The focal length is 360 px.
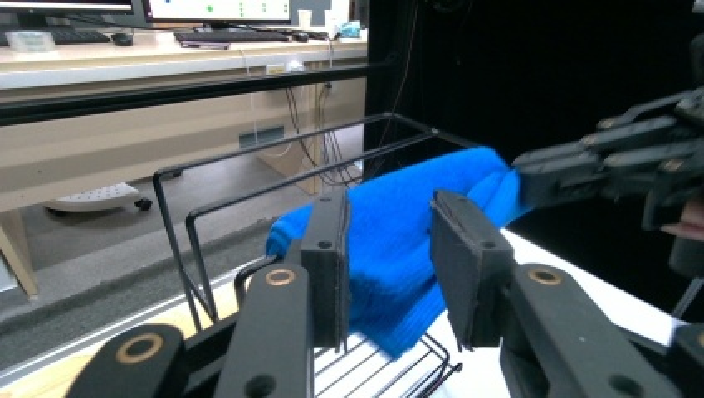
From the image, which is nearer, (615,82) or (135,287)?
(615,82)

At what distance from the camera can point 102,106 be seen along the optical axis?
828mm

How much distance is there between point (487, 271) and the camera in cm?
7.3

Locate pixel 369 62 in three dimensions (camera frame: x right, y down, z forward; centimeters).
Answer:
(6.3, -51.3, 134.4)

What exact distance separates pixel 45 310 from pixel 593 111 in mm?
1858

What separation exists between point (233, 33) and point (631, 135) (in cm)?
156.1

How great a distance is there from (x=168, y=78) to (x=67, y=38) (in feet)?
1.085

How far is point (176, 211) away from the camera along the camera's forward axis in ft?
5.491

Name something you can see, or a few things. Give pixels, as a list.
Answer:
- cloth (399, 264)

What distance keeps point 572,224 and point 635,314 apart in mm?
877

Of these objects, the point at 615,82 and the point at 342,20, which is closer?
the point at 615,82

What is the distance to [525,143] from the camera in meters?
1.316

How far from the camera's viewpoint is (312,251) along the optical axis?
0.075m

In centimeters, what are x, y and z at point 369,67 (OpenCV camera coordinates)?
(6.0, -47.5, 129.3)

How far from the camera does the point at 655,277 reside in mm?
1108

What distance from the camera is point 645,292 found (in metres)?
1.146

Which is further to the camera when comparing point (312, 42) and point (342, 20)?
point (342, 20)

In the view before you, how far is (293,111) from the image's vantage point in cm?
157.3
